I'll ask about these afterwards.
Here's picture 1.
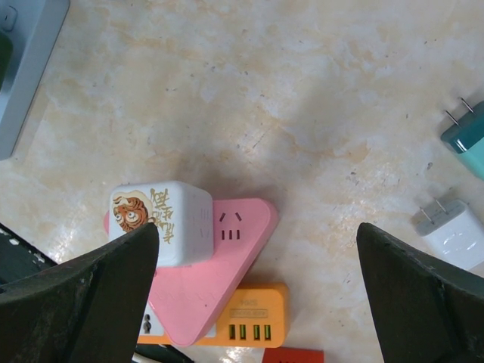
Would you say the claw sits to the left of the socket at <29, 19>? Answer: No
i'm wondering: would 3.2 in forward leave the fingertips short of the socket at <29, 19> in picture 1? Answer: Yes
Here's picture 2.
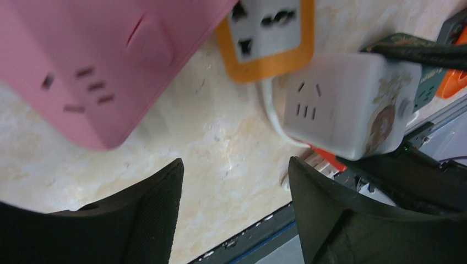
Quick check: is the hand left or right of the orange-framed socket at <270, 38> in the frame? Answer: Left
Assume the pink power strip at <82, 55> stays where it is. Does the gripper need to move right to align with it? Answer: No
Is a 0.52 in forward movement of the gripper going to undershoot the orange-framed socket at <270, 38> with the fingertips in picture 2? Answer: Yes
